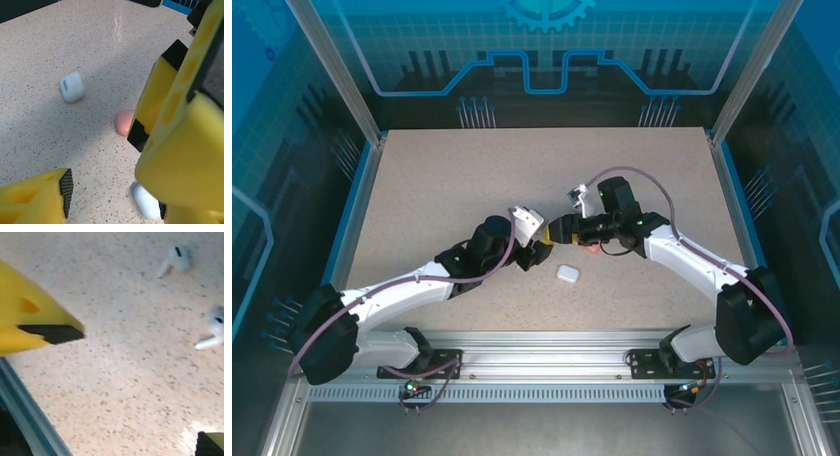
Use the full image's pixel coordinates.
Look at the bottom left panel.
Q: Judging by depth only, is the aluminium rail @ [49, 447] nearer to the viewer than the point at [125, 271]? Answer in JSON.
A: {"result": false}
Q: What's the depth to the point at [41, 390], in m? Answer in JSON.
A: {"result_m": 0.427}
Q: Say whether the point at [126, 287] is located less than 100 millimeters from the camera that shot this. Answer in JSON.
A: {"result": false}
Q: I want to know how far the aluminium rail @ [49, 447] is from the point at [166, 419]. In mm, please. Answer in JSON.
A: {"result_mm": 166}
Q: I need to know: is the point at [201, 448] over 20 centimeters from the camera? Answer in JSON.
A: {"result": false}
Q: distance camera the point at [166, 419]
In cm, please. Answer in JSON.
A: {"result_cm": 29.5}
